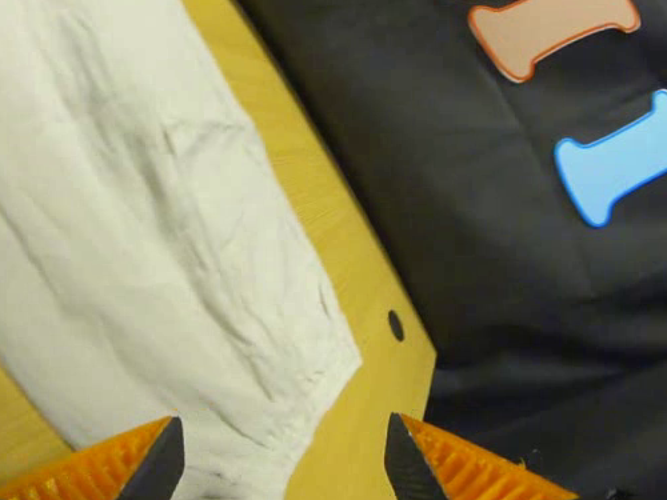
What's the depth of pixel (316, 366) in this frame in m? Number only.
0.367

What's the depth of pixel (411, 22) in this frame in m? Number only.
0.525

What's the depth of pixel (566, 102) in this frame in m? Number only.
0.526

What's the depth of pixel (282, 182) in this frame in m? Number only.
0.486

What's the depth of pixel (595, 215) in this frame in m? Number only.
0.585

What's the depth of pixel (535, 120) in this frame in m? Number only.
0.552

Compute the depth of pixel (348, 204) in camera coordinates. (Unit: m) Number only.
0.658

